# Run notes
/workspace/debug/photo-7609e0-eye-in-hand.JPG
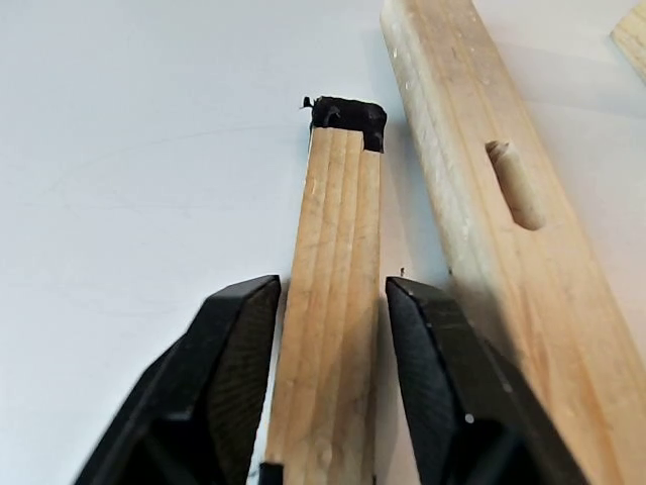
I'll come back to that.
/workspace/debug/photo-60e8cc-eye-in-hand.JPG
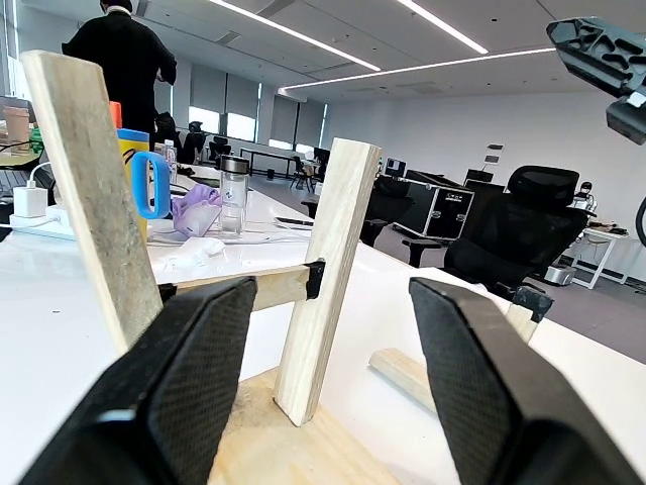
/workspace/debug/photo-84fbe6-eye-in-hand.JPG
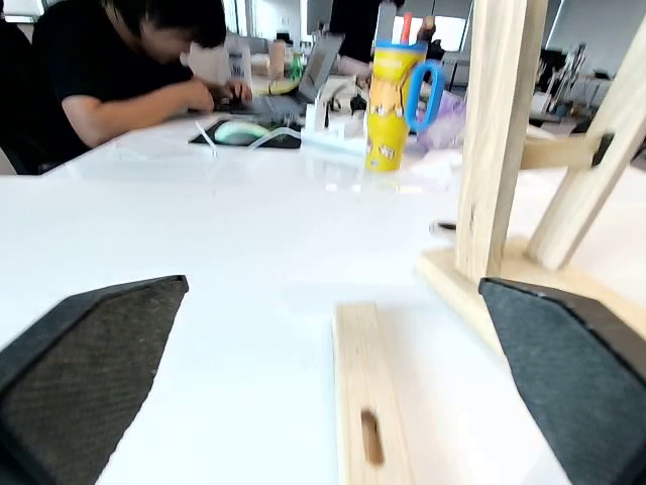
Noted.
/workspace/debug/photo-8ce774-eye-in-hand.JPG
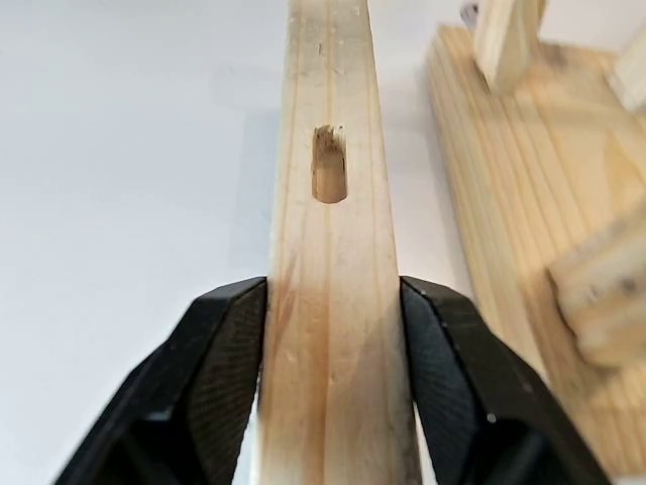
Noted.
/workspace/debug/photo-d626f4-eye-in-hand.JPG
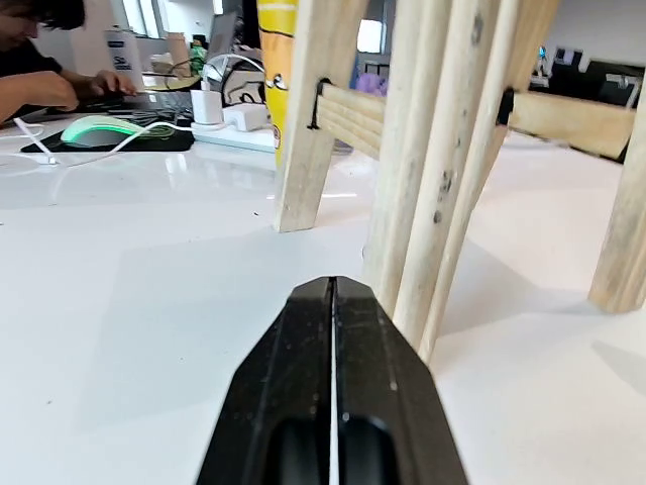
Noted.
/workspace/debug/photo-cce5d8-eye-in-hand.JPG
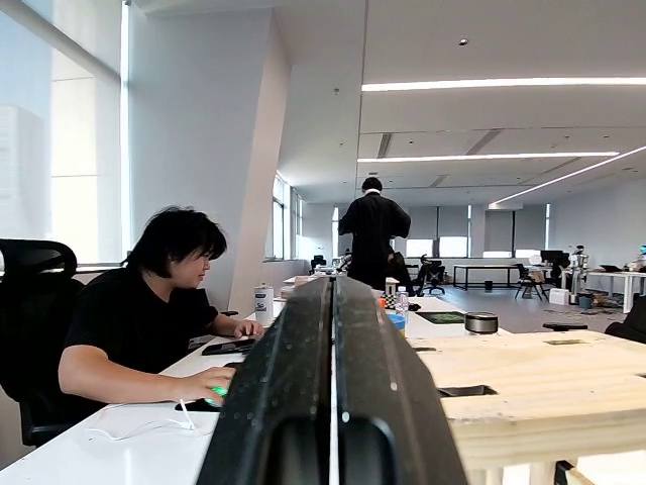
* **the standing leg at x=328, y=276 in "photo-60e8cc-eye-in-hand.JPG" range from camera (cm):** 22.8
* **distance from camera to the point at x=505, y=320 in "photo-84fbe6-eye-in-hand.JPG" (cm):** 8.1
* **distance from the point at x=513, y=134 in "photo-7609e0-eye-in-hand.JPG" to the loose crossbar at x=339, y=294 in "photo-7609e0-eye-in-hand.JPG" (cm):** 8.1
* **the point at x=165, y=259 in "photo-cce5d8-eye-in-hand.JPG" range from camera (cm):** 94.6
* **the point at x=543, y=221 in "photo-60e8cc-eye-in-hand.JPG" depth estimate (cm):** 137.5
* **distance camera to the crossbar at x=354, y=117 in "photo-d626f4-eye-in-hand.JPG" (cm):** 17.6
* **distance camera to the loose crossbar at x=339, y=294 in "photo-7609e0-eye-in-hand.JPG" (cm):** 9.1
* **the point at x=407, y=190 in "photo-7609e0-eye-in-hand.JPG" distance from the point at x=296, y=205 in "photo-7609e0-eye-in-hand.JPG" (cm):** 4.5
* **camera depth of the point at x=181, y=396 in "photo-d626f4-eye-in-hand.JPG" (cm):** 14.5
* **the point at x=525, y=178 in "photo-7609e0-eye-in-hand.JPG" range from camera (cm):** 9.7
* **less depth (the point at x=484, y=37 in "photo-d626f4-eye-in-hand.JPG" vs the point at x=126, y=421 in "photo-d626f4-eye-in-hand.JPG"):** point at x=484, y=37 in "photo-d626f4-eye-in-hand.JPG"
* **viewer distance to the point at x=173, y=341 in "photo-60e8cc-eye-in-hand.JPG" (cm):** 6.1
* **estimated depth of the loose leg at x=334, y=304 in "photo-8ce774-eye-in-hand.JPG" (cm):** 8.8
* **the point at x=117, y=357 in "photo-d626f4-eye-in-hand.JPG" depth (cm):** 16.0
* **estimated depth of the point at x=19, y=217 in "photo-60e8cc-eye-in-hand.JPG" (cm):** 55.7
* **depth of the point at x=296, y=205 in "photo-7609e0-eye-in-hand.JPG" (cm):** 11.5
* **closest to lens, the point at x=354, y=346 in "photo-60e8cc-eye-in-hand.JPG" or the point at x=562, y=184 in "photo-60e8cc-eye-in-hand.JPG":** point at x=354, y=346 in "photo-60e8cc-eye-in-hand.JPG"
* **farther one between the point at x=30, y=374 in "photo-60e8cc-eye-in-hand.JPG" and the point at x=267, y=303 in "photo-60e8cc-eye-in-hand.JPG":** point at x=30, y=374 in "photo-60e8cc-eye-in-hand.JPG"
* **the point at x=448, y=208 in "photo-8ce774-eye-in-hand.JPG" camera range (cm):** 17.6
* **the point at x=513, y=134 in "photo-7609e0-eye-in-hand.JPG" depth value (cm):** 10.4
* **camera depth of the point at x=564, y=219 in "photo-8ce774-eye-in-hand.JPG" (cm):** 15.7
